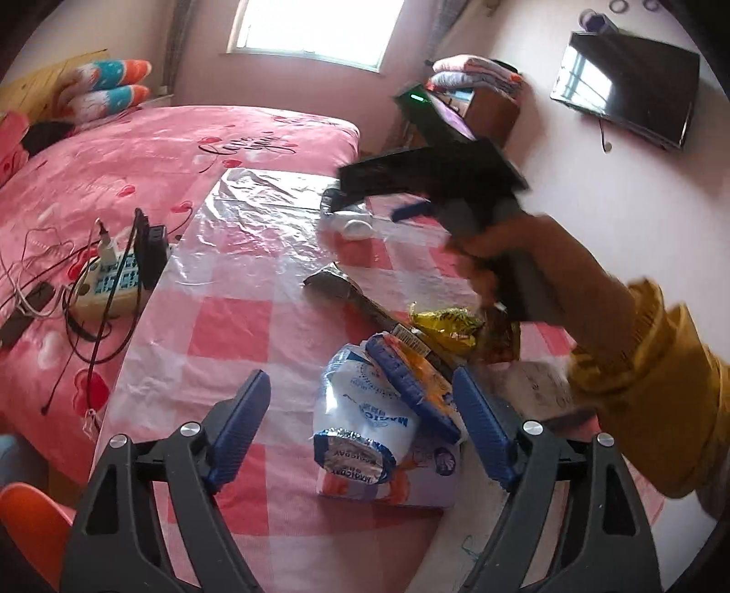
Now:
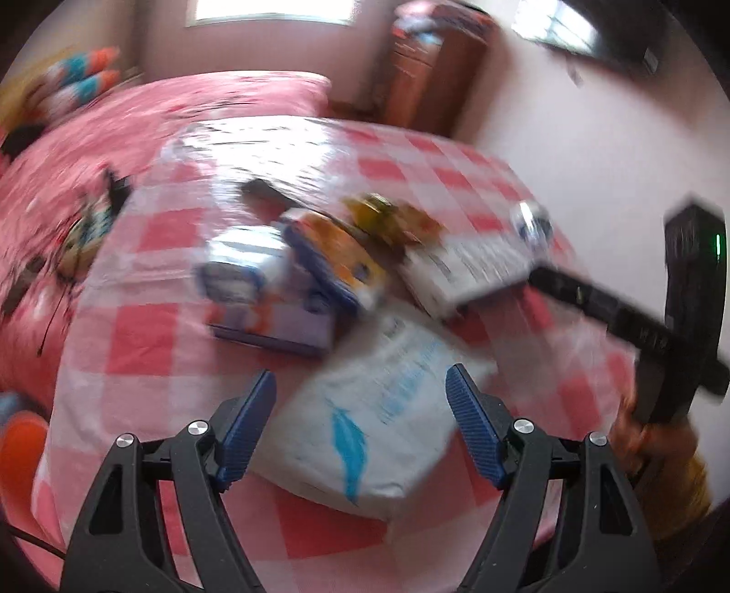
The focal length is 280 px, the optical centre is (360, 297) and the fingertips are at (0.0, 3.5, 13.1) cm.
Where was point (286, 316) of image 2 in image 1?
[418, 482]
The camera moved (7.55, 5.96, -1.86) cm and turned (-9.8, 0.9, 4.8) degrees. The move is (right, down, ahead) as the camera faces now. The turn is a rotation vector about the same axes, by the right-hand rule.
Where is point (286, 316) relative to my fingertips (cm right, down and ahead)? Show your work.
In image 1: (418, 482)
Lens distortion: too large to triangulate
Depth by eye ≈ 15.0 cm
Right of the camera = (x - centre x) × depth / focal length = (286 - 360) × 15.0 / 280 = -4.0 cm
Down from the camera = (y - centre y) × depth / focal length = (316 - 297) × 15.0 / 280 = 1.0 cm
Offset = (right, down, depth) - fingertips = (-4.0, 1.0, 15.0) - (0.0, 3.5, 13.1) = (-4.0, -2.5, 1.9) cm
Between the fingers? no
